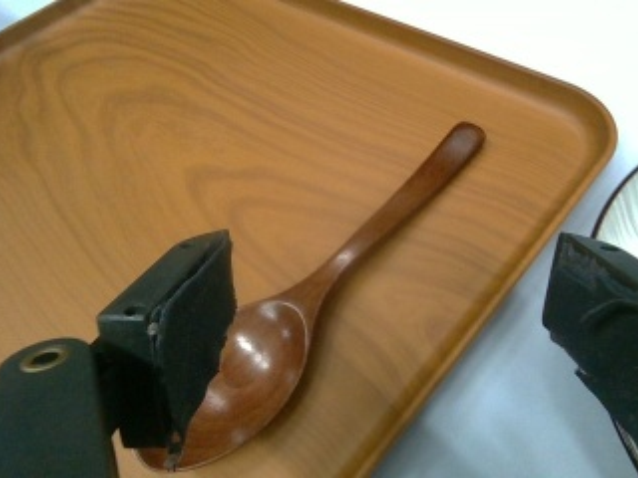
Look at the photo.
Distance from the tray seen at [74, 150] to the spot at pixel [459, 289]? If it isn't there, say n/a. approximately 221 mm
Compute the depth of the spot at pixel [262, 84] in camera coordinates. approximately 253 mm
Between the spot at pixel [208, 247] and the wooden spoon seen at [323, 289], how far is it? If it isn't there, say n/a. approximately 85 mm
